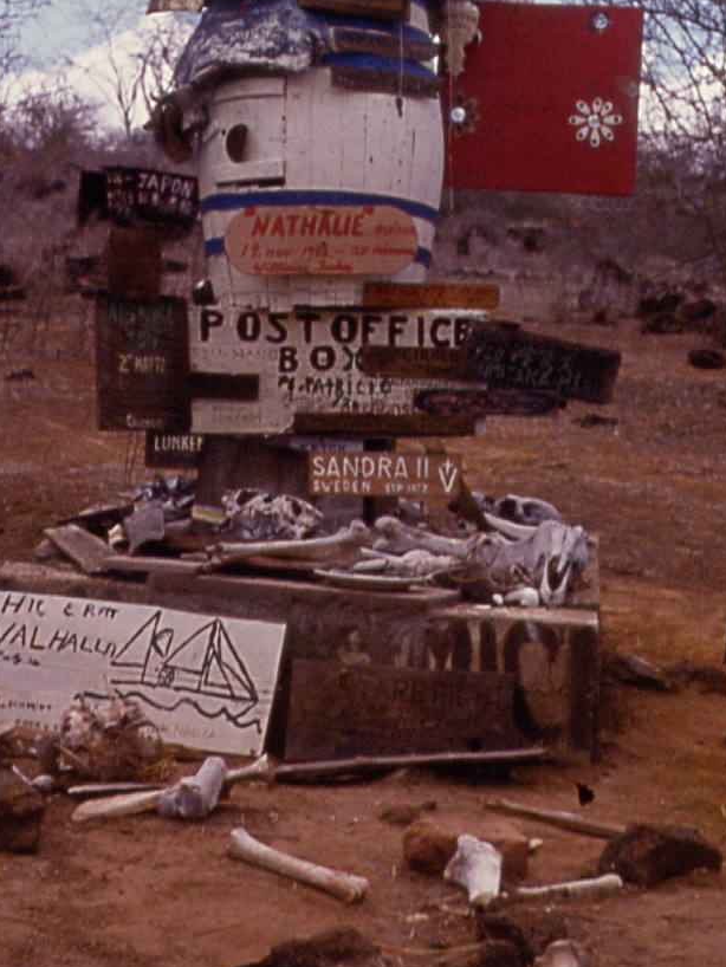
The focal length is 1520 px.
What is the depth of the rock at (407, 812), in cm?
428.9
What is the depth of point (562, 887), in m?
3.715
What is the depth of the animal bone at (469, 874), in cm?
374.2
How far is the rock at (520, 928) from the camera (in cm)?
333.8
